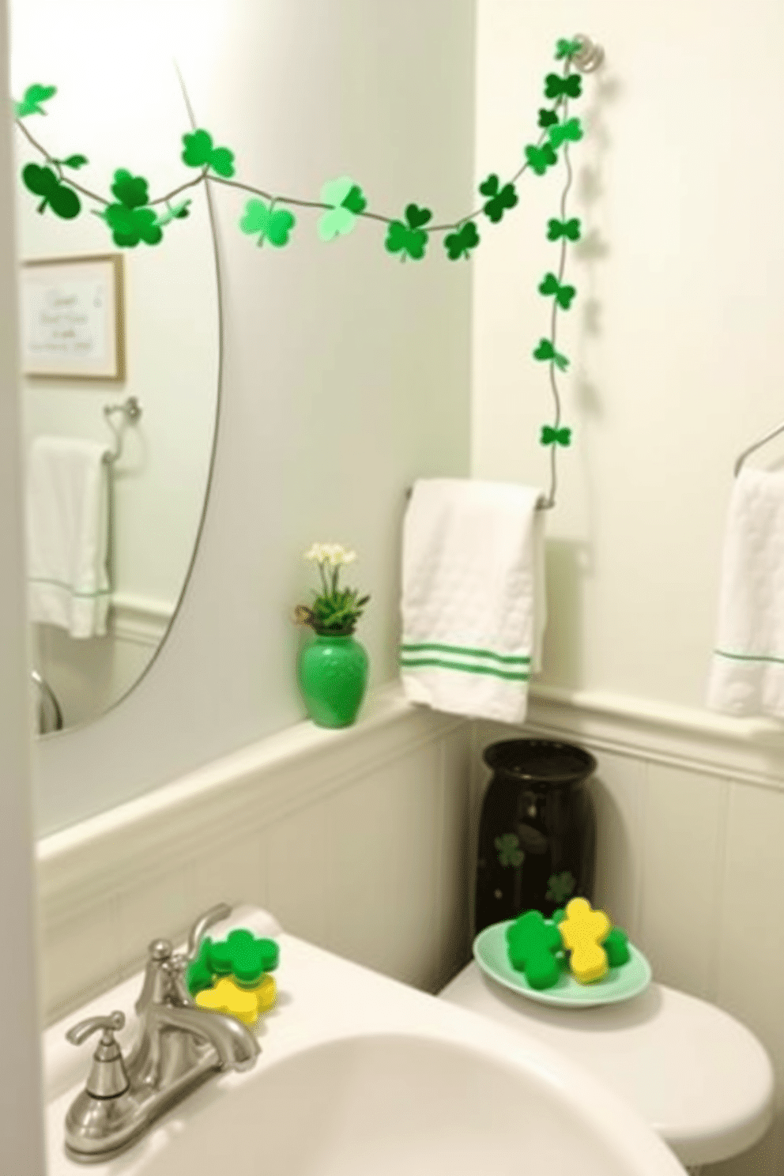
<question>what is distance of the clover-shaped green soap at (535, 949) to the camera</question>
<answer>2.2m</answer>
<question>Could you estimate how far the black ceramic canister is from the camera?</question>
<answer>2.4m</answer>
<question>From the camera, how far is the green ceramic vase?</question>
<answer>2.2m</answer>
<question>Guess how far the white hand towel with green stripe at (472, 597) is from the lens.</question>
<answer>2.3m</answer>
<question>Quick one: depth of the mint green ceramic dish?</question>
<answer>2.2m</answer>
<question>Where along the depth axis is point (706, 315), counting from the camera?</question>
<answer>2.3m</answer>
